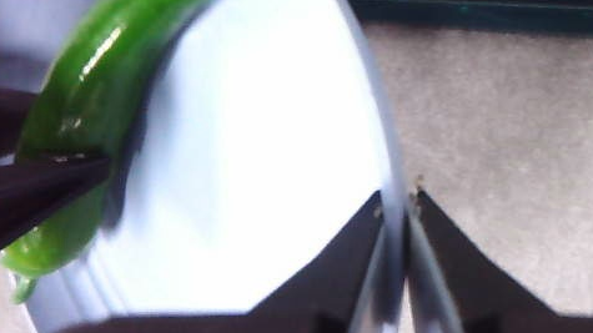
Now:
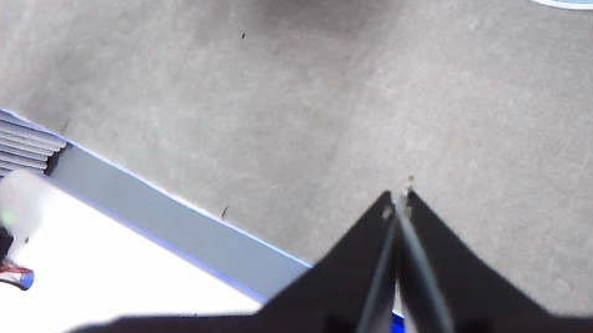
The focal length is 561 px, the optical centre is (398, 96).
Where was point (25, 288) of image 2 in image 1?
out of view
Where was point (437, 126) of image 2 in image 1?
hidden
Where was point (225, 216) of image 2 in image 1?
out of view
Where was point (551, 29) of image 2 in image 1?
[480, 88]
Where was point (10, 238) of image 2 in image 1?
out of view
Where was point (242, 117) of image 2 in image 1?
hidden
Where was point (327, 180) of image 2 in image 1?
out of view
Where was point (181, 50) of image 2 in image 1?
hidden
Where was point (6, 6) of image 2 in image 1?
out of view
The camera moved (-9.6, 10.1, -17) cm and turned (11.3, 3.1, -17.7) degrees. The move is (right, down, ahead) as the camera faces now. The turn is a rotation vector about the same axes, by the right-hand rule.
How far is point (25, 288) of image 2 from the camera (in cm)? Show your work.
Match in image 1: out of view, so can't triangulate
Depth by eye ≈ 51.0 cm
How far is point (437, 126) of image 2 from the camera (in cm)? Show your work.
Match in image 1: hidden, so can't triangulate
Depth by eye ≈ 41.7 cm
